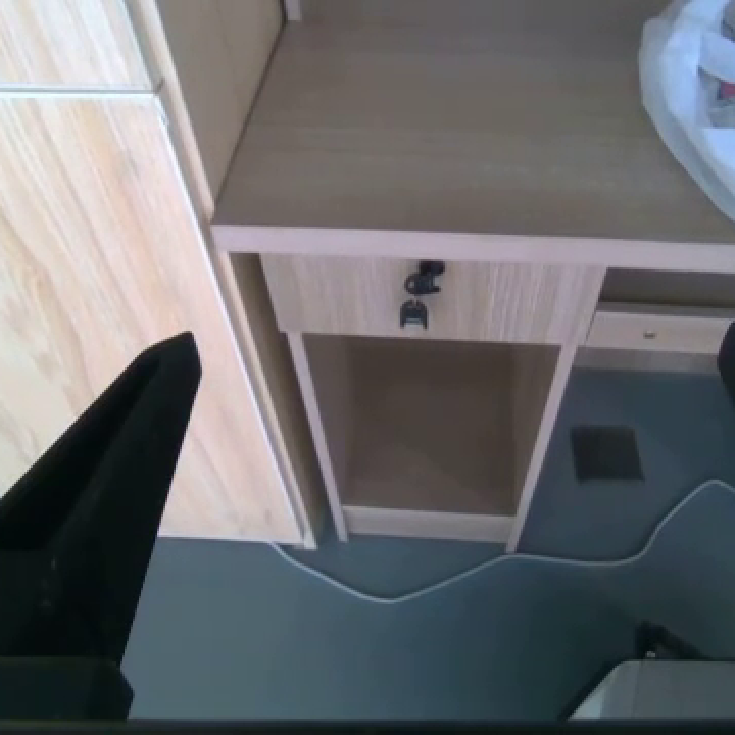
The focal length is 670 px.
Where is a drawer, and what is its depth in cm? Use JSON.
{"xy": [505, 303], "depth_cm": 60.3}
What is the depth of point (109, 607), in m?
0.09
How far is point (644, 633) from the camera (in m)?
1.02
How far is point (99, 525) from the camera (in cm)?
9.0
